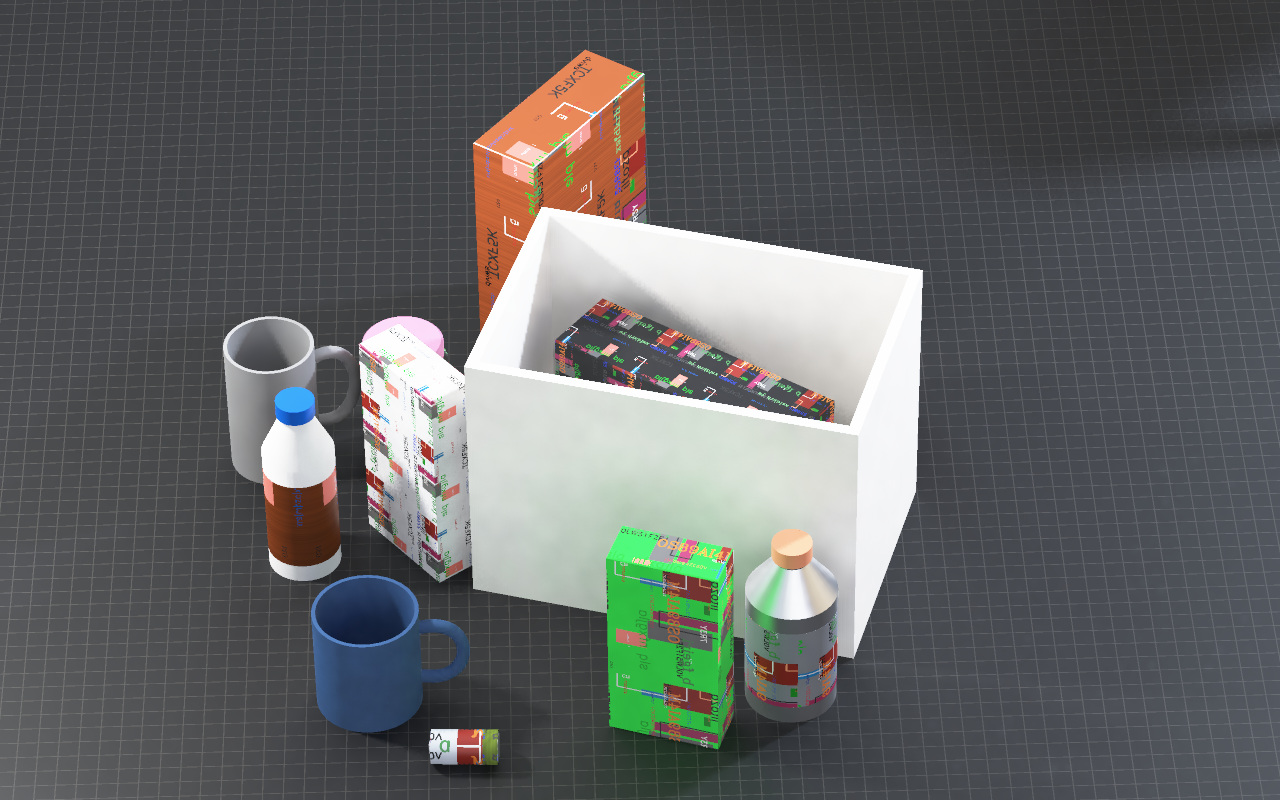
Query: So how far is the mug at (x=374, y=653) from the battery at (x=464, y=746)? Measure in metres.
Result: approx. 0.10 m
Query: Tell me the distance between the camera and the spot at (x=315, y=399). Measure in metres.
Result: approx. 4.08 m
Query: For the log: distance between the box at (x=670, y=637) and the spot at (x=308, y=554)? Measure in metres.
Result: approx. 0.34 m
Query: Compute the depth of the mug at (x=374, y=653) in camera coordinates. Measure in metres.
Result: approx. 3.83 m
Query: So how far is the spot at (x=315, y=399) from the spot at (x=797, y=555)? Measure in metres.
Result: approx. 0.47 m
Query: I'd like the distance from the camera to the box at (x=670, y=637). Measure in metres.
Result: approx. 3.81 m
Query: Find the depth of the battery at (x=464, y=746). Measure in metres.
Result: approx. 3.84 m
